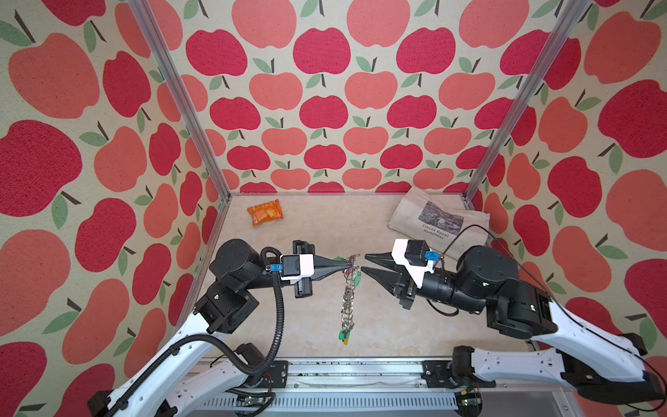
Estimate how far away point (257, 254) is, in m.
0.434
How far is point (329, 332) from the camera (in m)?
0.830
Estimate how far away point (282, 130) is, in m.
1.034
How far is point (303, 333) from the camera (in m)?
0.837
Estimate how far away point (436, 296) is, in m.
0.419
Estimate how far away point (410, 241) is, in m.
0.378
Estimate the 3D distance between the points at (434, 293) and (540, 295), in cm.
16.0
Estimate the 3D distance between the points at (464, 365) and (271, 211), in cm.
86.6
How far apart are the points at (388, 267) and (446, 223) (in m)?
0.636
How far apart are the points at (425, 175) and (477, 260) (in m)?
0.913
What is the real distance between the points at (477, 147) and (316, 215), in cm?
75.6
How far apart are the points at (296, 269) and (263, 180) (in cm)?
93.9
